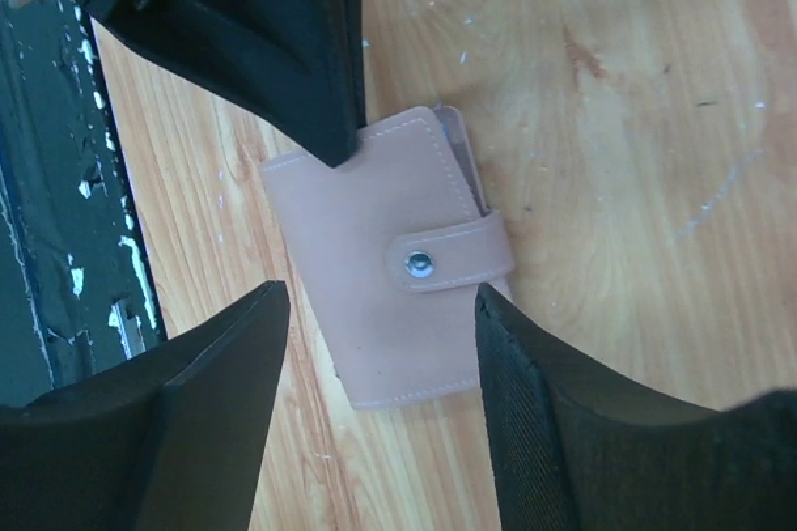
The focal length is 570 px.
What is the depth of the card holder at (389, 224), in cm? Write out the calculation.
Real span ≈ 9.2 cm
Opposite edges: (361, 145), (454, 391)
Span in the image = √((454 - 361)² + (391 - 145)²) = 263 px
Depth = focal length × real span / span in the image = 570 × 9.2 / 263 = 19.9 cm
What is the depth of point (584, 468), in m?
0.06
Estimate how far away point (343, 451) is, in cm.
24.3
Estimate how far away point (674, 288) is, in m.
0.21
